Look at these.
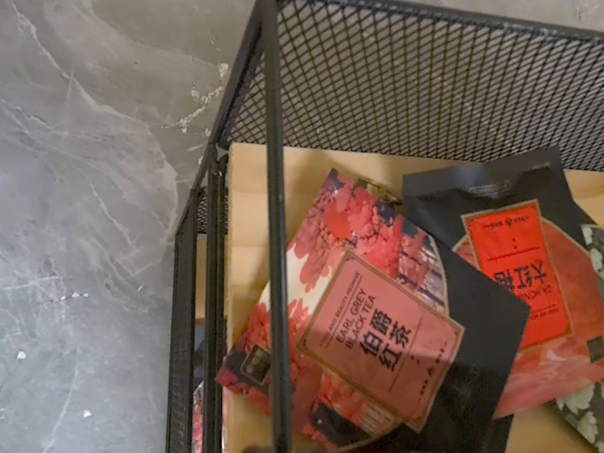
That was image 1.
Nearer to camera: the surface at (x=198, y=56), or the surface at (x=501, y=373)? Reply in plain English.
Looks like the surface at (x=501, y=373).

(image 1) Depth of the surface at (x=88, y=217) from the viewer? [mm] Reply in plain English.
Around 335 millimeters.

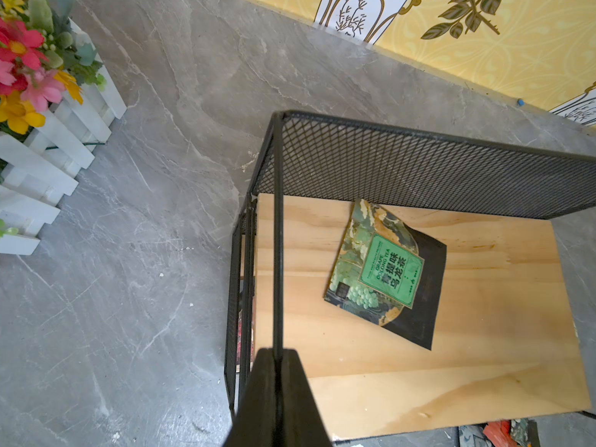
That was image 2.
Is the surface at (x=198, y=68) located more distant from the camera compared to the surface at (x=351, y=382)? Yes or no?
Yes.

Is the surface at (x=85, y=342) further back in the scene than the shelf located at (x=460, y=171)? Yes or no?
Yes.

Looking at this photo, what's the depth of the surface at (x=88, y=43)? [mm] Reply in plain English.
That's 199 millimeters.

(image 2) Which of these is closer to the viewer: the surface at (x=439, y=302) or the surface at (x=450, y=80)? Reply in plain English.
The surface at (x=439, y=302), it seems.

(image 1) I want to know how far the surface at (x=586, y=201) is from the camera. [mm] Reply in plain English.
About 241 millimeters.

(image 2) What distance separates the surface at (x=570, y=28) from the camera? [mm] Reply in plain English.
Roughly 457 millimeters from the viewpoint.

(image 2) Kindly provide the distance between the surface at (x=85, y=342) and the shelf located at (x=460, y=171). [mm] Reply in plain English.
Straight line: 386 millimeters.

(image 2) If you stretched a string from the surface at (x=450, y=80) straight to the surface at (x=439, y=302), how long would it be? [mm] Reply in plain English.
Close to 492 millimeters.

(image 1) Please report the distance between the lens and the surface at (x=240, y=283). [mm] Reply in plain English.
Maybe 184 millimeters.

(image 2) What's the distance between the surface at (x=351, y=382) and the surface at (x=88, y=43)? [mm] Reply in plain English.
They're about 325 millimeters apart.

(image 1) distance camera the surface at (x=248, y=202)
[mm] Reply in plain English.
Roughly 189 millimeters from the viewpoint.

